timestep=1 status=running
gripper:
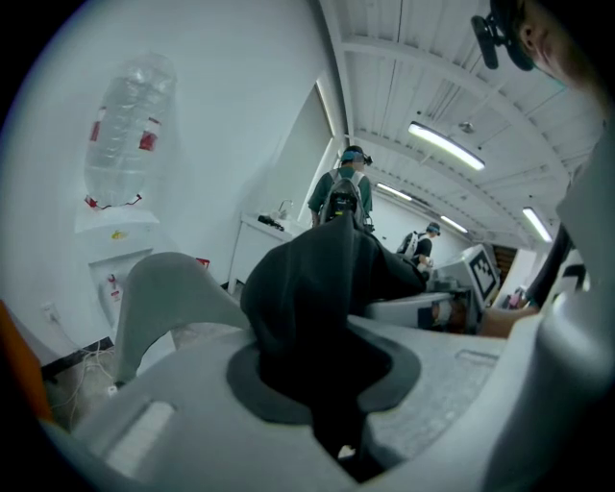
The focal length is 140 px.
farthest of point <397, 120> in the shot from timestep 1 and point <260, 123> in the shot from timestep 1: point <397, 120> in the shot from timestep 1
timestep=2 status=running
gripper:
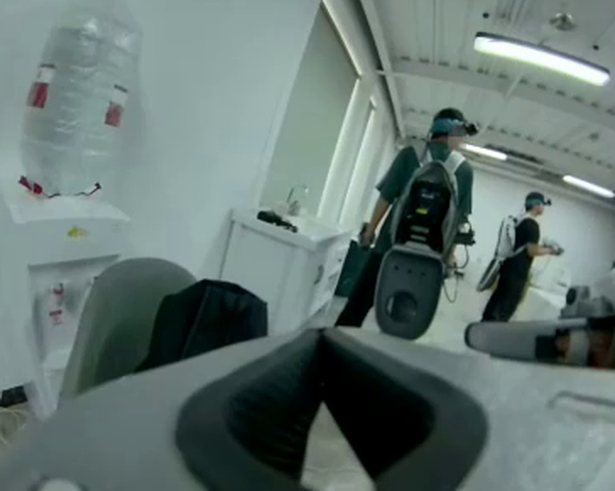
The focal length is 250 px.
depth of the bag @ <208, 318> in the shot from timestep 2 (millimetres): 537
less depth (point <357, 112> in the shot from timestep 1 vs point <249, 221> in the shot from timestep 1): point <249, 221> in the shot from timestep 1
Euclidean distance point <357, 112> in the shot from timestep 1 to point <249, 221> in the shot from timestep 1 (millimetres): 2895
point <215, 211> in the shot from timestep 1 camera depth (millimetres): 925
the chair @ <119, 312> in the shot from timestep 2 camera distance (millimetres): 556
